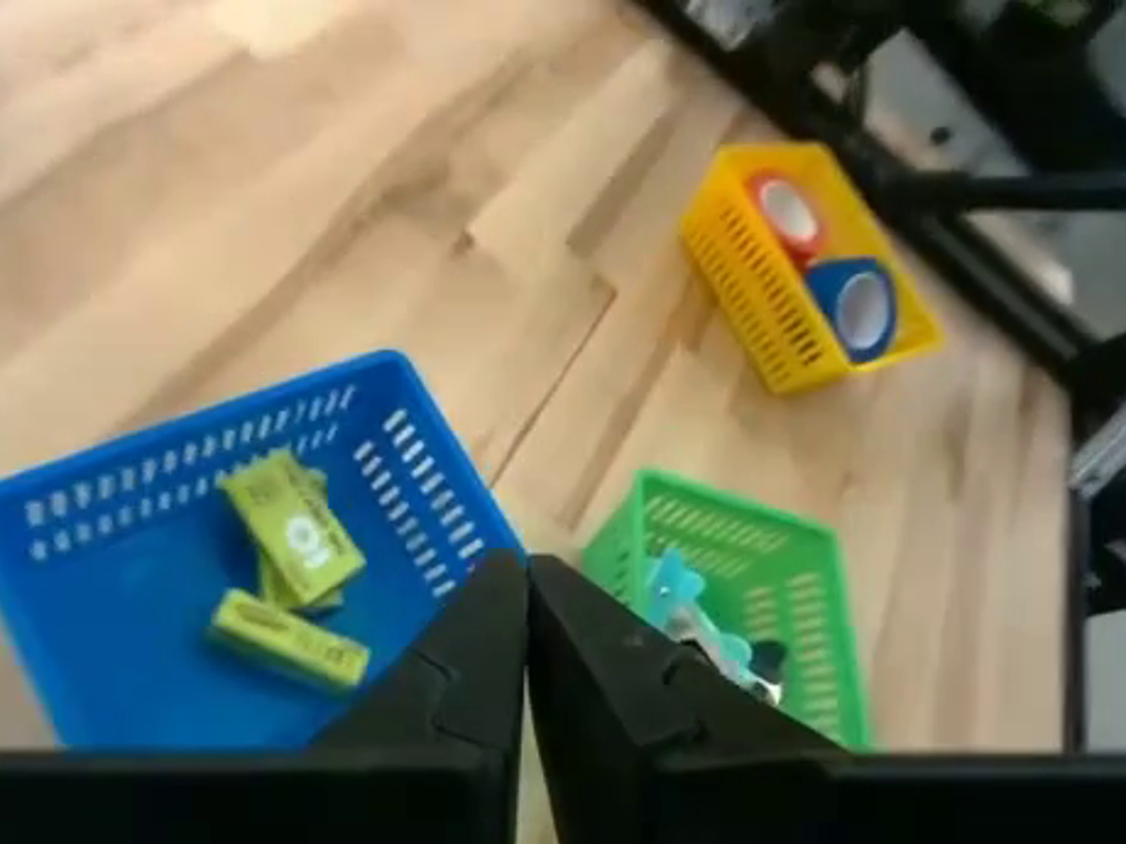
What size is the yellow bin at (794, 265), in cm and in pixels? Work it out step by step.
Physical size ≈ 15.8 cm
Opposite edges: (722, 146), (862, 370)
Apparent size = sqrt((862 - 722)^2 + (370 - 146)^2) = 264 px
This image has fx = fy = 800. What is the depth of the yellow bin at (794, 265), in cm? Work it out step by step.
Distance = focal length * physical size / apparent size = 800 * 15.8 / 264 = 47.9 cm
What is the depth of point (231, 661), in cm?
28.2
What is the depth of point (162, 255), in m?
0.344
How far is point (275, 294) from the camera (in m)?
0.361
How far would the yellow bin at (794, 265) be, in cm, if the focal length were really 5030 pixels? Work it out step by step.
Distance = focal length * physical size / apparent size = 5030 * 15.8 / 264 = 301.0 cm
